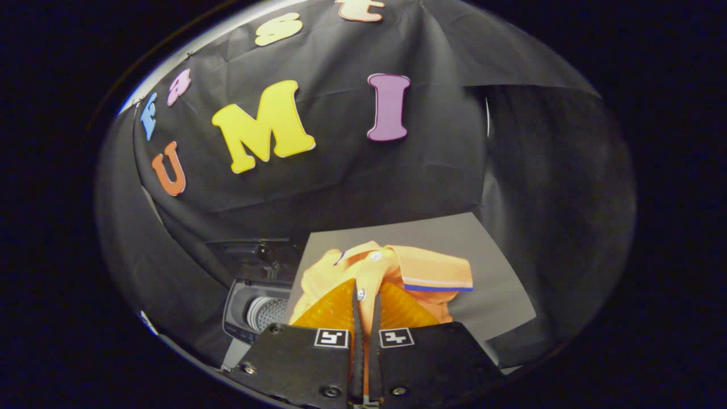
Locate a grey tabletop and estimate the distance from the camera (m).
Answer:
(488, 278), 0.214 m

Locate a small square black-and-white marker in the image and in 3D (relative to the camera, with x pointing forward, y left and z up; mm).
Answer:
(331, 338), at (57, 16, -65)

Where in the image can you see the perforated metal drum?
[267, 313]

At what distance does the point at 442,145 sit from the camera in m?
0.589

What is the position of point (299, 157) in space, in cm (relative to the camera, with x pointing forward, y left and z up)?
(59.4, 24.7, 20.3)

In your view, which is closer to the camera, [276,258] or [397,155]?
[276,258]

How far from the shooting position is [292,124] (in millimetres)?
504

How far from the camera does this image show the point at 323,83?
431mm

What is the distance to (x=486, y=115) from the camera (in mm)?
481

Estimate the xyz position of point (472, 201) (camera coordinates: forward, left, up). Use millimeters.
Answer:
(679, -433, 27)

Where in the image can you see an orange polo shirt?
(392, 270)

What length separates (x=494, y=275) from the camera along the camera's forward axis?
8.38 inches

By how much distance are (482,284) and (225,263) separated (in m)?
0.726

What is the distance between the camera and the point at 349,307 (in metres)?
0.095

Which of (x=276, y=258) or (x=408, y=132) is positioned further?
(x=408, y=132)

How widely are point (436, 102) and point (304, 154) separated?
0.509 m

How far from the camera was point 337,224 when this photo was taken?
0.809m

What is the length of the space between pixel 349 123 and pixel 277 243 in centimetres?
46.9

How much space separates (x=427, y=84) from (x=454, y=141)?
0.258m

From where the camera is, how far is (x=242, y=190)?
2.085ft
